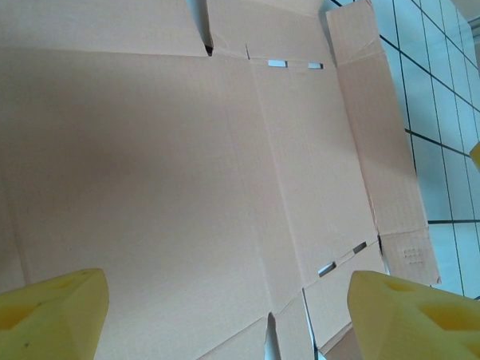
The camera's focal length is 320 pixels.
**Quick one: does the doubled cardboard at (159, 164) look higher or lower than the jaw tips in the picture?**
higher

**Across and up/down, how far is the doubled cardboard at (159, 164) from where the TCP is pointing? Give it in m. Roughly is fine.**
0.03 m to the left / 0.01 m up

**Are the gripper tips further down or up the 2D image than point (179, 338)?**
up

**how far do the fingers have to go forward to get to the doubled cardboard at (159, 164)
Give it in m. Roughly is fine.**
0.07 m

